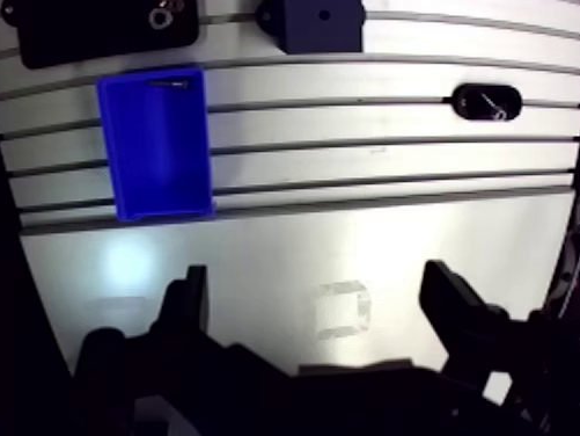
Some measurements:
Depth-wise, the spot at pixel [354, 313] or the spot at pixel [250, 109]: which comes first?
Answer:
spot at pixel [250, 109]
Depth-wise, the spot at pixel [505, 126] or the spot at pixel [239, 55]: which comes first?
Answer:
spot at pixel [239, 55]
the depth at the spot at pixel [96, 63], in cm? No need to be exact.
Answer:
43
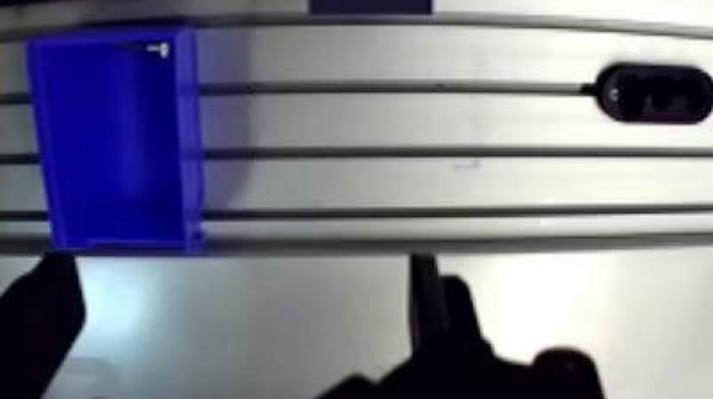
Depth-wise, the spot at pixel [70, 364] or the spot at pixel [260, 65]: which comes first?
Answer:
spot at pixel [260, 65]
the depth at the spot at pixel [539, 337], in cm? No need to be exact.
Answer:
57
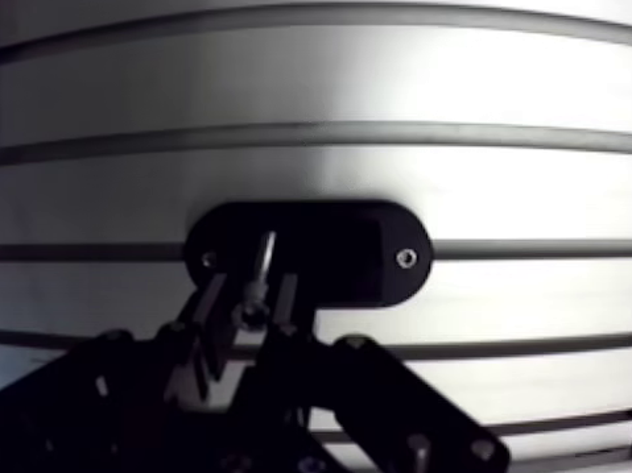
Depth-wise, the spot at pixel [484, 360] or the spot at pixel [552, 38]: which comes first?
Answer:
spot at pixel [552, 38]
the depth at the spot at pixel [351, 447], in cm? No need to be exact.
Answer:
25
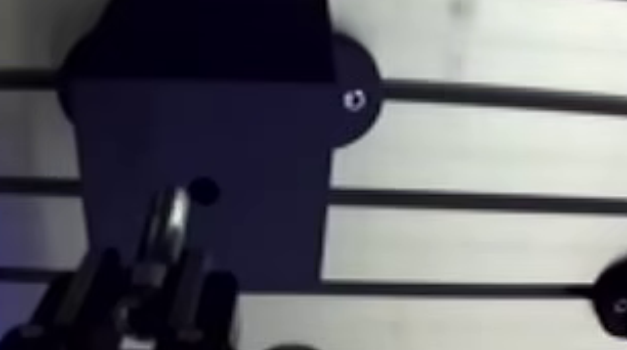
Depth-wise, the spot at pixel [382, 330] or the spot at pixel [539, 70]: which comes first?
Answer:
spot at pixel [539, 70]
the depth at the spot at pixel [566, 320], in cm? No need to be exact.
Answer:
37
